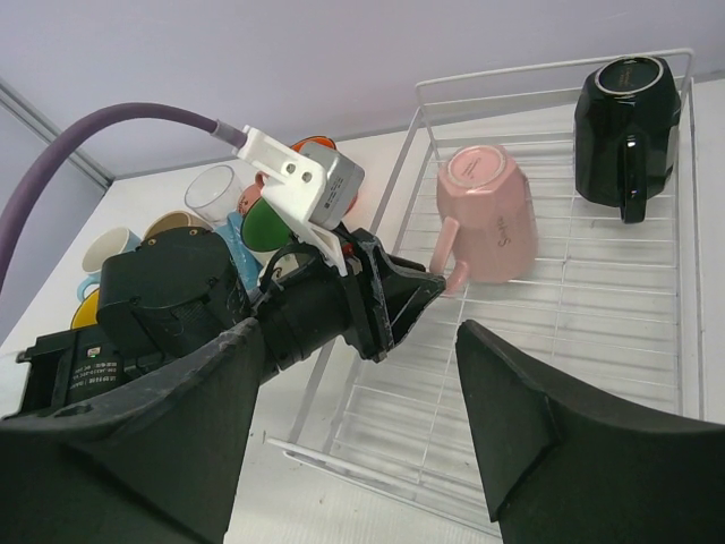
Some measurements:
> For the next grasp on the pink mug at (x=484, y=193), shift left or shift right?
From what I can see, right.
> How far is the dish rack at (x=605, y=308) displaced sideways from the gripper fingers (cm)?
Best guess: 22.6 centimetres to the right.
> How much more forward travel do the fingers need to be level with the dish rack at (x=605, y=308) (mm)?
I'd say 155 millimetres.
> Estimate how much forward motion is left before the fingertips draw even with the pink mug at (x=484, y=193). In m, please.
0.187 metres or so.
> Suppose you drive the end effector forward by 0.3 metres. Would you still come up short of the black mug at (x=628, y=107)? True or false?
false
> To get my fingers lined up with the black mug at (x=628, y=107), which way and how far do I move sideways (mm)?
My estimate is 205 millimetres to the right.
